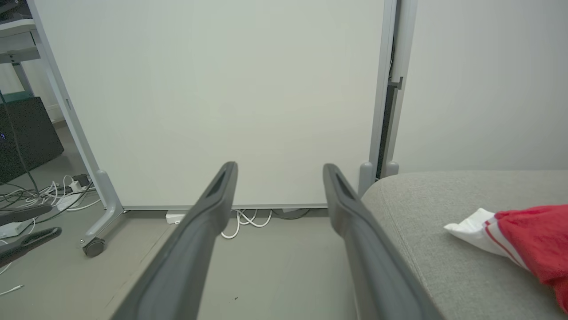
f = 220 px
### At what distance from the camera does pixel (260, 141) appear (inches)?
27.9 in

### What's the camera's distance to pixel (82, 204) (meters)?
1.049 m

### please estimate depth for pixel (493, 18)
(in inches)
20.0 in

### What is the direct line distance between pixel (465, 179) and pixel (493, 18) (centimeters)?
45.7 cm

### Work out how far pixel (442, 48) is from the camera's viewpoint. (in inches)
21.7 in

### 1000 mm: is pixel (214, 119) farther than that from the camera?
No

